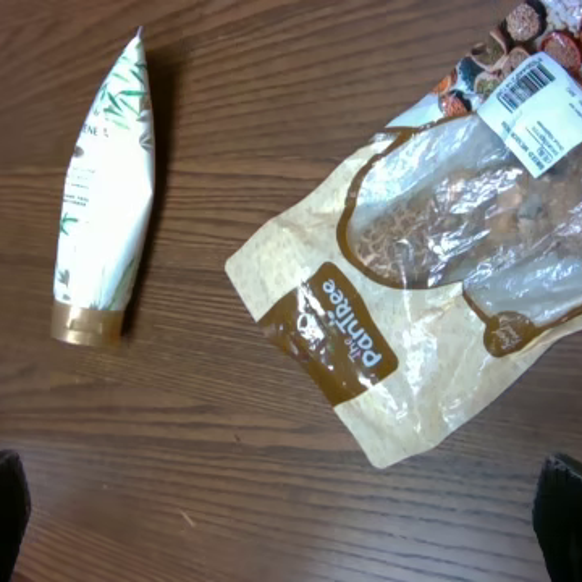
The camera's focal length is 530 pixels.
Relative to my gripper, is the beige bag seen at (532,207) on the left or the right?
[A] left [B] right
[B] right

